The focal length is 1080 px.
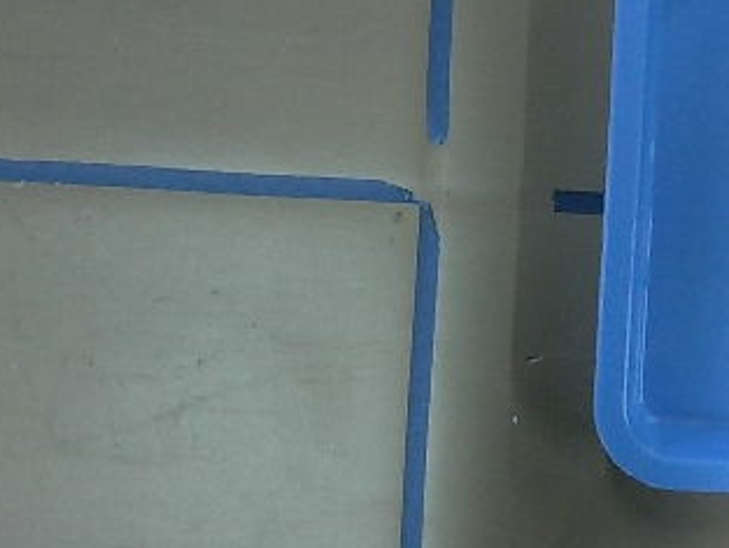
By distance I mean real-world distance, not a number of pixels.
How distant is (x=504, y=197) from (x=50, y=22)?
220 millimetres

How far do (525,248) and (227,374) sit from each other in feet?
0.49

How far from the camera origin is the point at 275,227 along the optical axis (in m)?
0.51

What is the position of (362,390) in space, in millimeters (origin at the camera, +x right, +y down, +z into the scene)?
(-1, 54, 510)

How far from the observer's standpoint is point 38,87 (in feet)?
1.68

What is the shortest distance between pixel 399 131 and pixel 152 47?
0.12 metres

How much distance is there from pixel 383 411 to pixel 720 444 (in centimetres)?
15.6

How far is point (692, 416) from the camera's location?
1.616ft

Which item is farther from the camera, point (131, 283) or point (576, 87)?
point (131, 283)

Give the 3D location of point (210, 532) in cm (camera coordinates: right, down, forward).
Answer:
(-7.0, 12.0, 52.5)

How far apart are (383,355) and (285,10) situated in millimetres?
164

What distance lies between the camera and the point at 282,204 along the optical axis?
505mm

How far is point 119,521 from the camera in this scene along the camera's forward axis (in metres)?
0.53

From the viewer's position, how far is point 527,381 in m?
0.50

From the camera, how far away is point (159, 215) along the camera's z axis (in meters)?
0.51

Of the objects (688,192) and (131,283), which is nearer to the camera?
(688,192)

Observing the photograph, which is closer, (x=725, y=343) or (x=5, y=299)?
(x=725, y=343)

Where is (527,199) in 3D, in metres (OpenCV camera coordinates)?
(0.075, -0.034, 0.492)

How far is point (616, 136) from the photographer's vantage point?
45.3 cm

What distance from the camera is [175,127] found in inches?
19.96

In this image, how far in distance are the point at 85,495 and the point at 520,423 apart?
20.5 cm
